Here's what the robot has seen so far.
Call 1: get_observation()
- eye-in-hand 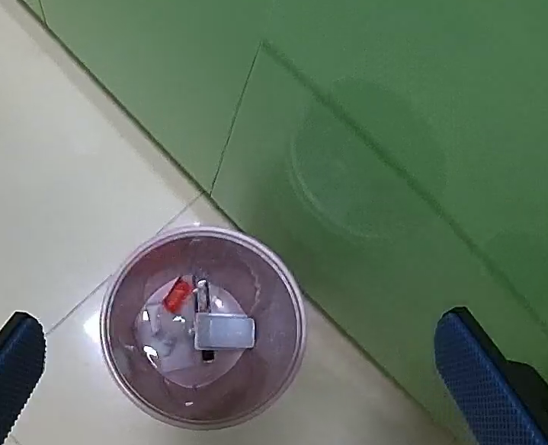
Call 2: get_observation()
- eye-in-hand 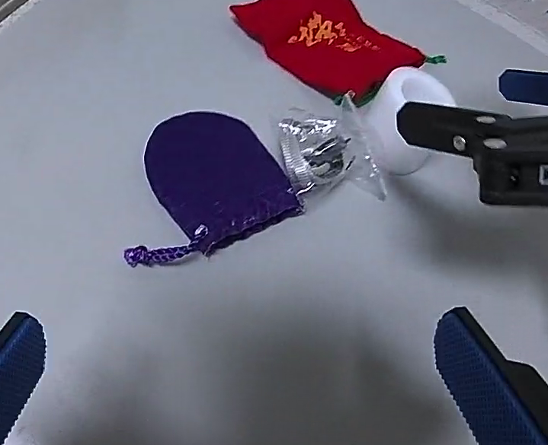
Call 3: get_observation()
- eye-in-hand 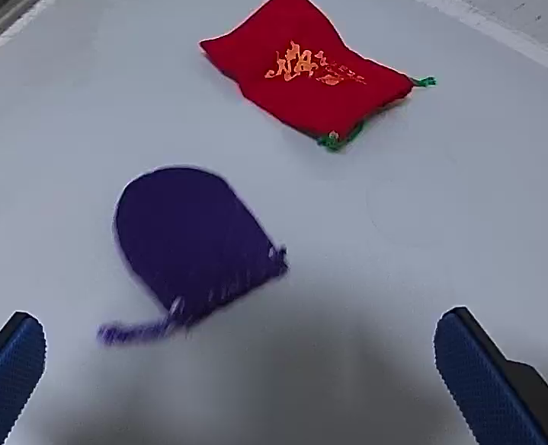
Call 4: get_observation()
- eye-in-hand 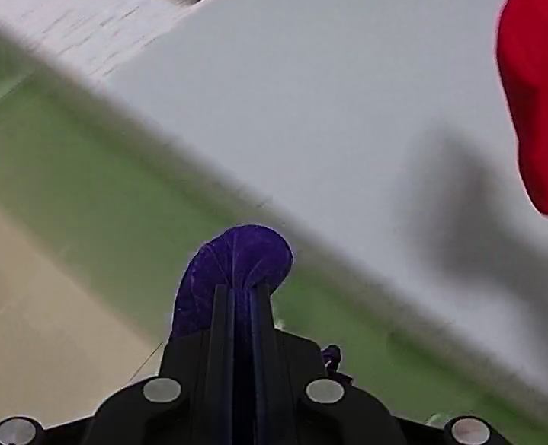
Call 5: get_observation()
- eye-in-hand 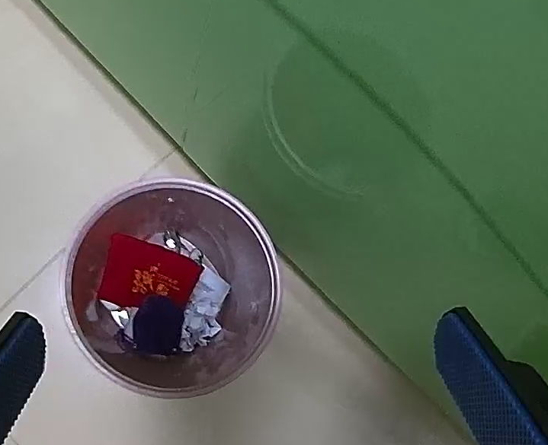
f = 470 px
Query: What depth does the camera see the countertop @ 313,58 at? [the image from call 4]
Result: Its depth is about 27.8cm.
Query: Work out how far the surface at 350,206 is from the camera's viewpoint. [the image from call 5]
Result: 38.6cm, roughly.
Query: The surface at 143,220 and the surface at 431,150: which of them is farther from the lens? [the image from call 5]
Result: The more distant is the surface at 143,220.
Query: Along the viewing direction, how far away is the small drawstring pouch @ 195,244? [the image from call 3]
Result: 20.7cm.
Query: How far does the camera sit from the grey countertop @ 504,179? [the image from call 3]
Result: It's roughly 28.6cm from the lens.
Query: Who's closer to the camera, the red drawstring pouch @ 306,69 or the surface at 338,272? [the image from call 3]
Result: Pretty sure it's the surface at 338,272.
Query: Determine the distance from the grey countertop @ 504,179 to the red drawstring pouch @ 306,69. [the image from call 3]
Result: My estimate is 15.0cm.
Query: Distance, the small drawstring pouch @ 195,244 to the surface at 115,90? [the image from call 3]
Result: Roughly 11.2cm in a straight line.
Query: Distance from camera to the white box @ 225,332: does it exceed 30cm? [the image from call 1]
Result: yes
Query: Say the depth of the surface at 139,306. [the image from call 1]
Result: Its depth is about 58.5cm.
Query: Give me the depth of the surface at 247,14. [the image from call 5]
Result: 28.5cm from the camera.
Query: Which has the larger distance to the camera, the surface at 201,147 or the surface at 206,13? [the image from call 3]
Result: I'd go with the surface at 206,13.
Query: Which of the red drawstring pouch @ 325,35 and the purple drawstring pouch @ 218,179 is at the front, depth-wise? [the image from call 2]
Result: That would be the purple drawstring pouch.
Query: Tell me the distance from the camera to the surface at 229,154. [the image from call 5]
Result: Maybe 49.5cm.
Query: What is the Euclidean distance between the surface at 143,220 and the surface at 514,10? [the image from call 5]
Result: Best guess: 44.7cm.
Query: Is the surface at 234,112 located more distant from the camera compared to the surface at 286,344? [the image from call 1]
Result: no
